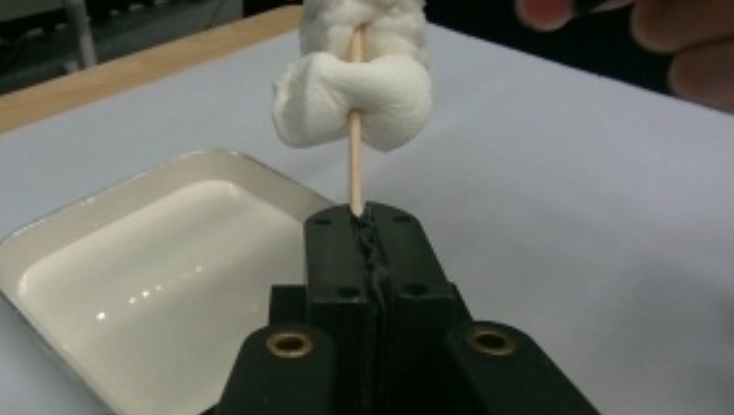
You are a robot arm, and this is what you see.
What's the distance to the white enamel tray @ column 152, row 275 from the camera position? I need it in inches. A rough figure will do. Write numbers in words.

Ten inches.

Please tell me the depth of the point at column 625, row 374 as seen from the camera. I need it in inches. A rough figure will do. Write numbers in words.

Ten inches.

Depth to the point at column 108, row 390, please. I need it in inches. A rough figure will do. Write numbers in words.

Eight inches.

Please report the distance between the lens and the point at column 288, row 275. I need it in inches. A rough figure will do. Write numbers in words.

Eleven inches.

